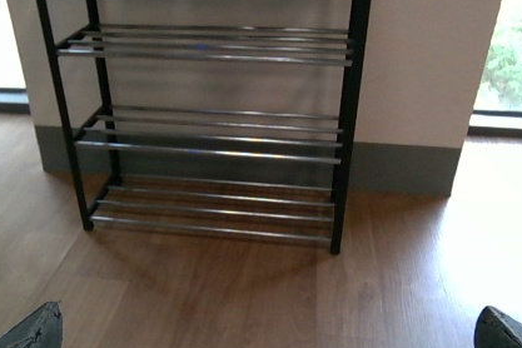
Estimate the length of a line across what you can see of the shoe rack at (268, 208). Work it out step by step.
True size: about 56.6 cm
Edges: (51, 77), (361, 77)
Size in the image = 361 - 51 = 310 px
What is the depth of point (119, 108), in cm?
117.3
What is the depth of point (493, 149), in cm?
130.6
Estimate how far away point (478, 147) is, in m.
1.314
